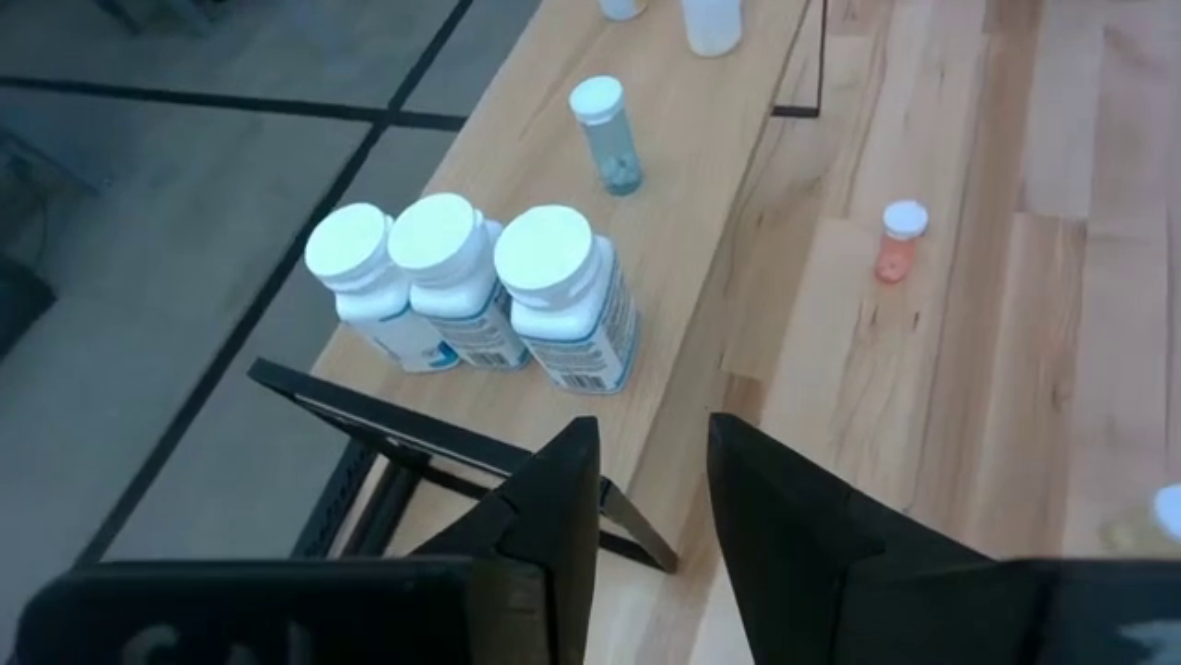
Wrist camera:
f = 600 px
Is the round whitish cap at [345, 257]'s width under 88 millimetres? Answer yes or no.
yes

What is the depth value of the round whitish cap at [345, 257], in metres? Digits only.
0.247

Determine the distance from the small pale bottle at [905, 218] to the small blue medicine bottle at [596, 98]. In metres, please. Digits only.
0.222

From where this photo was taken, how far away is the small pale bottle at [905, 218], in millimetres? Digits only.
382

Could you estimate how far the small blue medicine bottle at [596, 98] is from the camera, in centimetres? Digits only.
29.1

